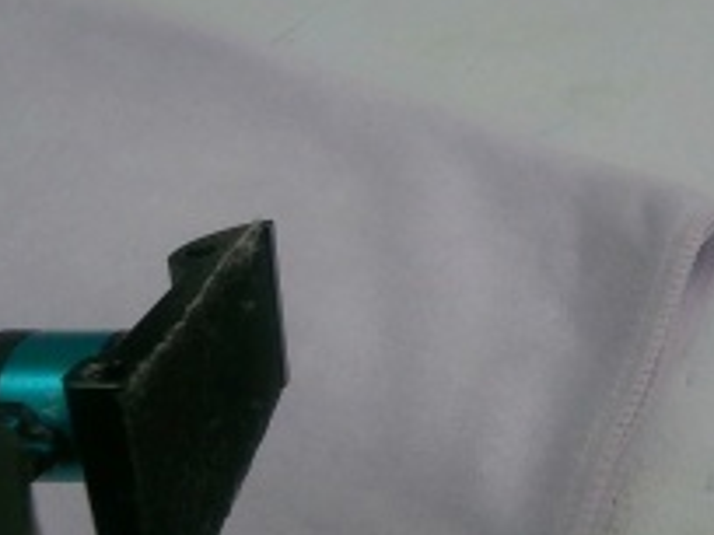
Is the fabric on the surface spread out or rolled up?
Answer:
Spread out
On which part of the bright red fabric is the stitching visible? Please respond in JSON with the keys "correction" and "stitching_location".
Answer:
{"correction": "The fabric is not bright red; it is a pale greyish lavender.", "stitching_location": "along the edge at the right"}
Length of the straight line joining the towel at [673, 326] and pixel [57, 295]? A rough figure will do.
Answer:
0.18 metres
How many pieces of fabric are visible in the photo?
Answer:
There is one piece of fabric visible.
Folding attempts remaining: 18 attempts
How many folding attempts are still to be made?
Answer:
18 attempts
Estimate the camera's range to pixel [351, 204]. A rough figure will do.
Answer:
0.25 metres
